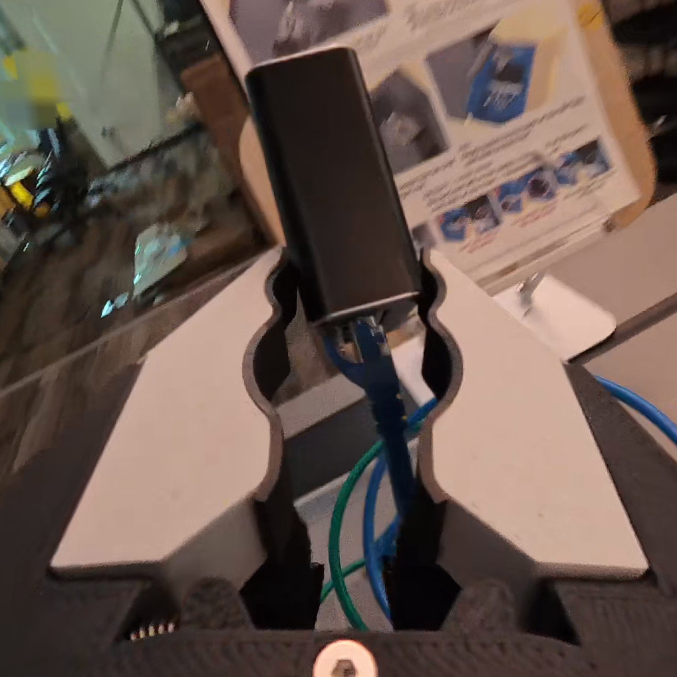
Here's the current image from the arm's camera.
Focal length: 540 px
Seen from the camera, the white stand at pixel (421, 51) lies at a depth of 42.7 cm.
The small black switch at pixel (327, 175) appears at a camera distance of 12.2 cm.
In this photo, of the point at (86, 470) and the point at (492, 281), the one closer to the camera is the point at (86, 470).
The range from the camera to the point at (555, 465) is 7.5 cm.
